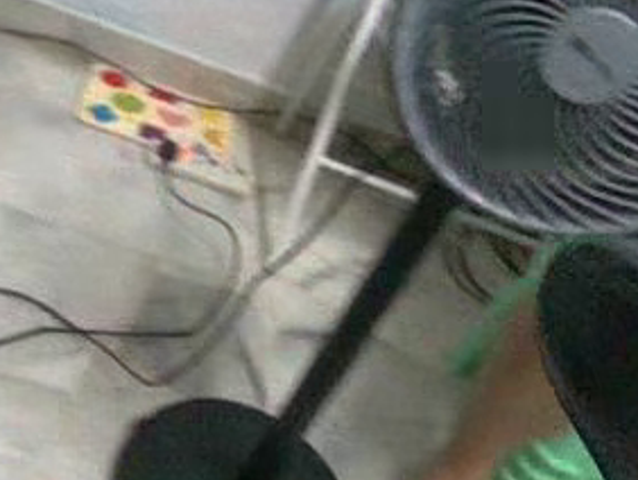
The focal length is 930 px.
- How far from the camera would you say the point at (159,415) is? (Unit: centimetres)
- Approx. 108.5 cm
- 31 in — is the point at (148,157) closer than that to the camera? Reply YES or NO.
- NO
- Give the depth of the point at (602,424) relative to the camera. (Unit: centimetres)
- Approx. 9.7 cm
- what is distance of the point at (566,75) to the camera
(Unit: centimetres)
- Approx. 60.8 cm
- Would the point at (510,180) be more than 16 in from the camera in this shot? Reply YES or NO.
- YES
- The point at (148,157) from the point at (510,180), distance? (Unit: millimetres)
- Approx. 910 mm
